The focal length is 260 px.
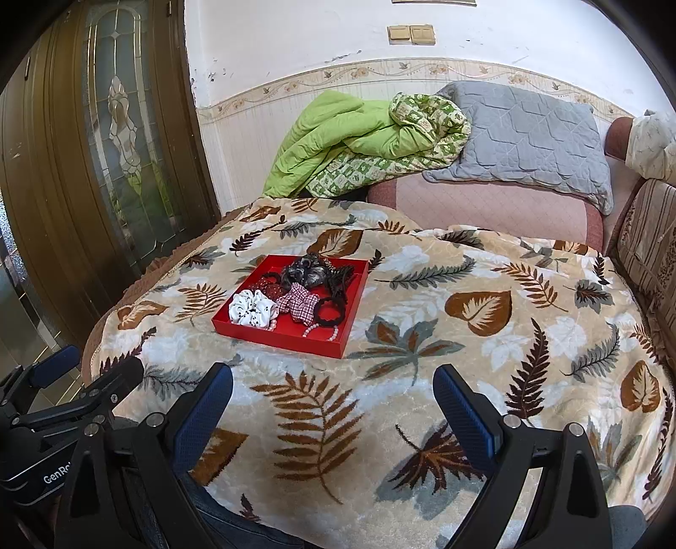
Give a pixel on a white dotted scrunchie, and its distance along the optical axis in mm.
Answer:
(252,313), 421 mm

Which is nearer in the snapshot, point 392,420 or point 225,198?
point 392,420

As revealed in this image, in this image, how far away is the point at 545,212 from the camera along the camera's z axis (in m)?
0.540

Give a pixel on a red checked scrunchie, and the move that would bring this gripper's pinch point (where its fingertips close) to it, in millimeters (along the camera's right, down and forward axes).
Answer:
[298, 305], offset (-60, -14, 312)

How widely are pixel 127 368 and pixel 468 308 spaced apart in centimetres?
49.3

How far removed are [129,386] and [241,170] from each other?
4.282 feet

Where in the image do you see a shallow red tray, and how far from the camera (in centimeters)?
(279, 338), 39.6 centimeters

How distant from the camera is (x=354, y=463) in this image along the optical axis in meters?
0.242

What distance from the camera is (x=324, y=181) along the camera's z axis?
823 mm

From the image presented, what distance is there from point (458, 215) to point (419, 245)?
0.602 feet

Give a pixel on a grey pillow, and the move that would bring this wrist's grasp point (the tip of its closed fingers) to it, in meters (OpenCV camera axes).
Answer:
[528, 139], offset (0.574, -0.486, 0.369)

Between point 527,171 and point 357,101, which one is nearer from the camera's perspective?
point 527,171

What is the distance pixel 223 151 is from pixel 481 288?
1.325 metres

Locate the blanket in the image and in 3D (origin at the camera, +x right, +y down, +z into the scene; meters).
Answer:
[465, 359], at (0.196, 0.099, 0.341)

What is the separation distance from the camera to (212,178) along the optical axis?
45.59 inches

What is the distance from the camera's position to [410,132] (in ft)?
1.967

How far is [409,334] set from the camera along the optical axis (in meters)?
0.406

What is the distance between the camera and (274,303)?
0.434 m

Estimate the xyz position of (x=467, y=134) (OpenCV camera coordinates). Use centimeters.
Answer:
(37.8, -44.4, 55.6)

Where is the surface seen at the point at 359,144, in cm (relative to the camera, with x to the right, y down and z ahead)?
(8.3, -46.4, 71.6)

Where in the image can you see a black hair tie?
[330, 315]

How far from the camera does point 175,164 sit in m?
0.953

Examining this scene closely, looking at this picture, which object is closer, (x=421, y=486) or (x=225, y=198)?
(x=421, y=486)
